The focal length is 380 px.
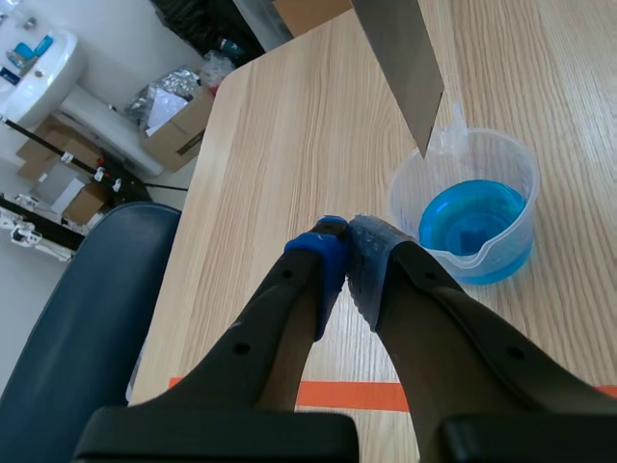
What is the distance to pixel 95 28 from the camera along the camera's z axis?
1.948 meters

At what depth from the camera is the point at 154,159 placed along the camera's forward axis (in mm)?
2197

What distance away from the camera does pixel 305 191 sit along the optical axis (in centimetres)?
44.0

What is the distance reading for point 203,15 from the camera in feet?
6.856

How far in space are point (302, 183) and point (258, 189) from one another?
6.8cm

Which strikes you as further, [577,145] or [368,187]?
[368,187]

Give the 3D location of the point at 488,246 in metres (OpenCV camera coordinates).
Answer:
(0.098, 0.004, 0.210)

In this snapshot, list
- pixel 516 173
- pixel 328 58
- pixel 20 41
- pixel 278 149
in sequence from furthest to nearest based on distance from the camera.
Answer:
pixel 20 41 > pixel 328 58 > pixel 278 149 > pixel 516 173

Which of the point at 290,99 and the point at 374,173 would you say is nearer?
the point at 374,173

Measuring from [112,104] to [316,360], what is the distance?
2366 mm

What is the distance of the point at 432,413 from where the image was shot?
8.2 cm

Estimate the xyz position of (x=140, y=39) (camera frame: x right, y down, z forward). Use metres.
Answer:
(-0.950, -1.106, 2.080)

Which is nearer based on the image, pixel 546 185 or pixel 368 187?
pixel 546 185

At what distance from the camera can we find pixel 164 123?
6.564 ft

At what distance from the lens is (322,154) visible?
453 millimetres

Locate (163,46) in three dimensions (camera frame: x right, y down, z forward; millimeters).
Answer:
(-854, -1105, 2164)

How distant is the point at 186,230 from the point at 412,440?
0.396 m

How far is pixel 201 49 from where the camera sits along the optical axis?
2183 millimetres

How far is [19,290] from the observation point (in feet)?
5.098

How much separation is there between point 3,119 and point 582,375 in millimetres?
1892

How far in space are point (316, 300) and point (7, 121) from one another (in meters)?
1.842

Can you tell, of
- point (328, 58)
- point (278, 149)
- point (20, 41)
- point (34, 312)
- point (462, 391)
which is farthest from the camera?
point (20, 41)

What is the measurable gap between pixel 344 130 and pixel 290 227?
0.438 ft
